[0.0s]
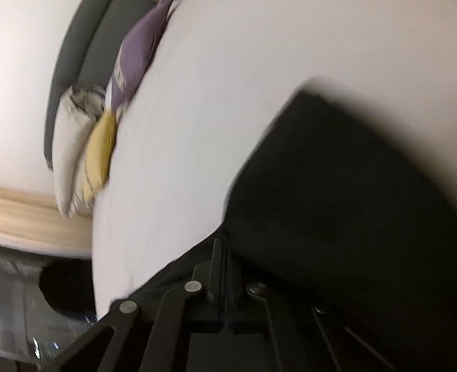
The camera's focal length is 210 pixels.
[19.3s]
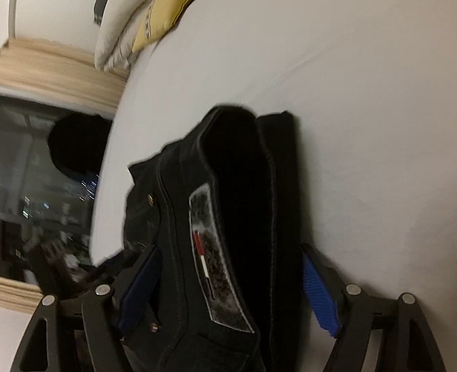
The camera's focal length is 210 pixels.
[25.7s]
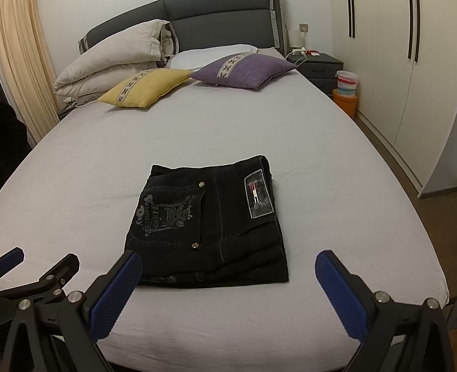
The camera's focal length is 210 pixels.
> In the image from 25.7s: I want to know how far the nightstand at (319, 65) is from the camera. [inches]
The nightstand at (319, 65) lies at roughly 57.0 inches from the camera.
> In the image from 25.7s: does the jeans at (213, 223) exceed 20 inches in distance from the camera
Nope.
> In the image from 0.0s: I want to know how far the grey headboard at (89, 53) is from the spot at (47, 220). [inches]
As the crow flies, the grey headboard at (89, 53) to the spot at (47, 220) is 73.0 inches.
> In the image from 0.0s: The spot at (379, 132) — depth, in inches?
The range from the camera to the spot at (379, 132) is 2.9 inches.
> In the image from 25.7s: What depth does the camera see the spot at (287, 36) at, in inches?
The scene depth at the spot at (287, 36) is 63.4 inches.
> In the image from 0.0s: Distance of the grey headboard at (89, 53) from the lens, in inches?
The range from the camera to the grey headboard at (89, 53) is 45.6 inches.
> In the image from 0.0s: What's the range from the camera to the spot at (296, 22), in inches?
The distance from the camera to the spot at (296, 22) is 4.8 inches.
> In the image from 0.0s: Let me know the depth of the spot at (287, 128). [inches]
Measured from the camera, the spot at (287, 128) is 4.6 inches away.
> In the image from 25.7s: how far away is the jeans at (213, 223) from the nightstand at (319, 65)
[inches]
The distance from the nightstand at (319, 65) to the jeans at (213, 223) is 67.6 inches.
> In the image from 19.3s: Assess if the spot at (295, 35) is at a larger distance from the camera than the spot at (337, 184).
Yep.
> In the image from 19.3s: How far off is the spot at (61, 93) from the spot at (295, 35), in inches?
Measured in 3D, the distance from the spot at (295, 35) to the spot at (61, 93) is 95.5 inches.
